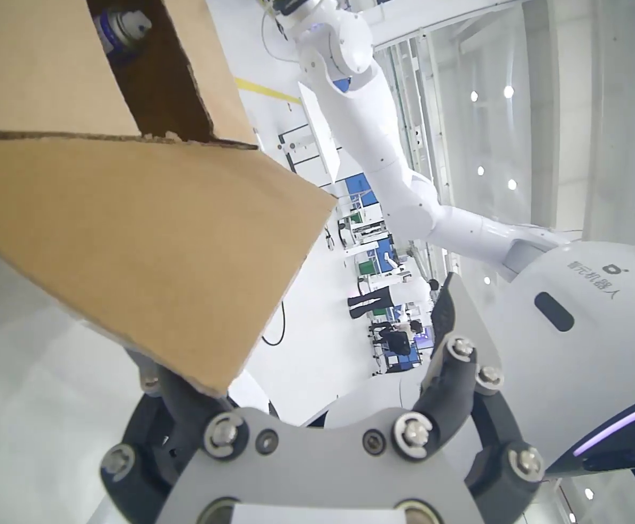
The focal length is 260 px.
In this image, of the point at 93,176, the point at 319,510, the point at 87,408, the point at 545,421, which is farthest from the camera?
the point at 545,421

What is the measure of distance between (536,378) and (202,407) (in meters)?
0.387

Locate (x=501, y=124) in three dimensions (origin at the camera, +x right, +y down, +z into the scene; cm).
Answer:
(384.6, -289.0, 507.1)

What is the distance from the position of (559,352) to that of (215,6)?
3230mm

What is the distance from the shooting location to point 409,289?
546.5 centimetres

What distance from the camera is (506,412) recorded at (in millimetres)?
72

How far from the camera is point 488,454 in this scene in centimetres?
6.8

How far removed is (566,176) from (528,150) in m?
0.978

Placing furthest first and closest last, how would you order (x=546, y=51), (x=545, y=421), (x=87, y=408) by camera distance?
1. (x=546, y=51)
2. (x=545, y=421)
3. (x=87, y=408)

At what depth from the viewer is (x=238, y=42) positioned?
2452 millimetres

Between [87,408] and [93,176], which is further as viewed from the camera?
[87,408]

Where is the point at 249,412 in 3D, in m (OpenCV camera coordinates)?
(-0.017, 0.038, 0.064)

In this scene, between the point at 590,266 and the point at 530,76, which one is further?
the point at 530,76

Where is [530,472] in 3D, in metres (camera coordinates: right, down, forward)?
(0.054, 0.054, 0.058)

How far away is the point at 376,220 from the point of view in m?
5.281

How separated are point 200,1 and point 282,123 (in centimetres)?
334.7

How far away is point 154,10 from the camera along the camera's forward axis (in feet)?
0.739

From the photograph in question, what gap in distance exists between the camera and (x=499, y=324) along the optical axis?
0.371 metres

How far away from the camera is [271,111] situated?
2939 mm

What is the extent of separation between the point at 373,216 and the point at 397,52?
12.407ft

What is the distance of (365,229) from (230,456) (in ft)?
17.734

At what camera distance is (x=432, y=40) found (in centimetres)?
505.0

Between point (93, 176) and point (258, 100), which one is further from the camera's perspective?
point (258, 100)
